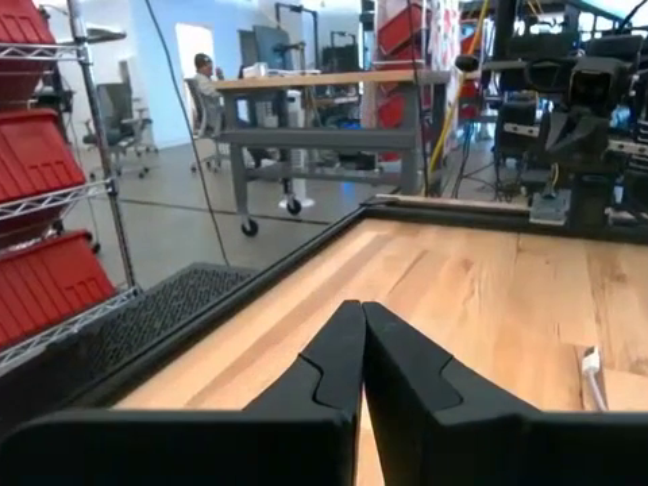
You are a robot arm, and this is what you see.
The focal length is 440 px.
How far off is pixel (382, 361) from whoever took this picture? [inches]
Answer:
About 3.3 inches.
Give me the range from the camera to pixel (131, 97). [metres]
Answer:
About 3.872 metres.
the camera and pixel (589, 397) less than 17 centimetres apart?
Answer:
No.
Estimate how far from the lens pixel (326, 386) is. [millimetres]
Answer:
About 64 millimetres.
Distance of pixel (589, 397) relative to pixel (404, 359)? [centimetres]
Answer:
About 30.1 centimetres.
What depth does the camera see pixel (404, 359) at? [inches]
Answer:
About 2.9 inches.
